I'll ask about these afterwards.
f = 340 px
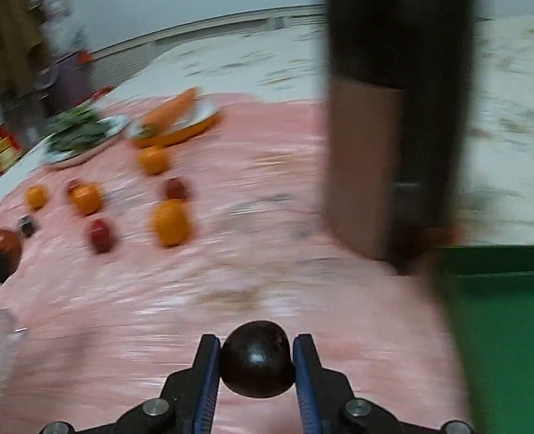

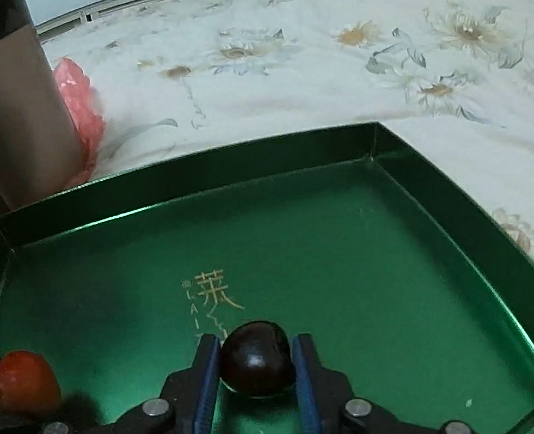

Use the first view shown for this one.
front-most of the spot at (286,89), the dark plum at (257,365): dark plum at (257,365)
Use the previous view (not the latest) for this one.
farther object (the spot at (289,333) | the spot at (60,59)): spot at (60,59)
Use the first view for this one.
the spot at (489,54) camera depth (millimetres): 715
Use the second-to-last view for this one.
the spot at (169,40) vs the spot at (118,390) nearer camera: spot at (118,390)
